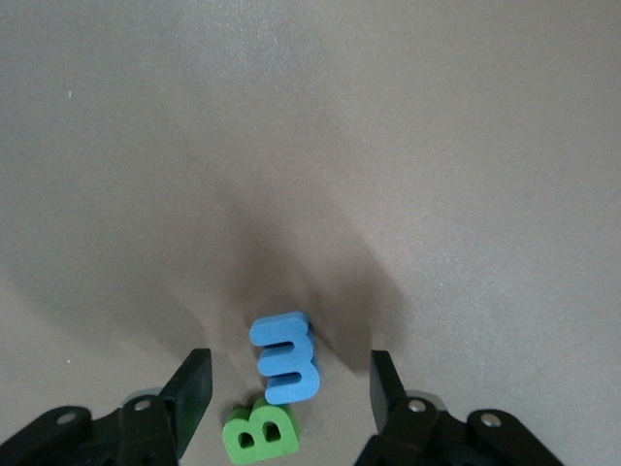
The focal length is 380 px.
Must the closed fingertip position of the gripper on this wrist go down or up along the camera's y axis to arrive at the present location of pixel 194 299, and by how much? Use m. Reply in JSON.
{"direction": "up", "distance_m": 0.036}

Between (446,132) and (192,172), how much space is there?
9.9 centimetres

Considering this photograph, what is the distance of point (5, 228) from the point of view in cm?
15.2

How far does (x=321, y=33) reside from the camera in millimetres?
136

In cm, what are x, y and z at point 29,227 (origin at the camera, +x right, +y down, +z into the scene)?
(-11.5, -0.4, 15.1)

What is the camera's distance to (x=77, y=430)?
10.0 cm

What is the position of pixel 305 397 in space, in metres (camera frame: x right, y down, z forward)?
(-0.003, 0.065, 0.152)

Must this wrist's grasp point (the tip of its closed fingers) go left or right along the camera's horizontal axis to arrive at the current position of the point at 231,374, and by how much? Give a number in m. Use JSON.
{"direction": "left", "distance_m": 0.025}

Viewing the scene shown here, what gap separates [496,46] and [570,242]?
0.081m

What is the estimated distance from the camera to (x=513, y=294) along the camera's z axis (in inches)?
5.99

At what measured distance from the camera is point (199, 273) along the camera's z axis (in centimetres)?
15.3

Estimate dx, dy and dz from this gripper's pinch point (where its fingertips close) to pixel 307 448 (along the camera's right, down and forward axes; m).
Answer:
(0.007, 0.032, 0.003)

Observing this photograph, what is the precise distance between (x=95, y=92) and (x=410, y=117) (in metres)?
0.120

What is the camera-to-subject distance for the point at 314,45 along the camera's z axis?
137mm

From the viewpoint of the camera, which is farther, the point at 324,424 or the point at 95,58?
the point at 324,424

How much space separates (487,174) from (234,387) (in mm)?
136

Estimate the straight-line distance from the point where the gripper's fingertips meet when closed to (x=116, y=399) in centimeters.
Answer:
7.7

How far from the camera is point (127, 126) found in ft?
0.472

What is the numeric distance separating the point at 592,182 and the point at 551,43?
5.4 cm

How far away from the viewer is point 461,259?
0.492ft

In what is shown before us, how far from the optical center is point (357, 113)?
5.55 inches

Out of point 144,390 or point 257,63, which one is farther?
point 144,390

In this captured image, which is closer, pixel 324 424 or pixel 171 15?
pixel 171 15

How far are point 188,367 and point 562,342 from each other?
0.494ft

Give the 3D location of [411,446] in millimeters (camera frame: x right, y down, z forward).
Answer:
(23, 49, 88)
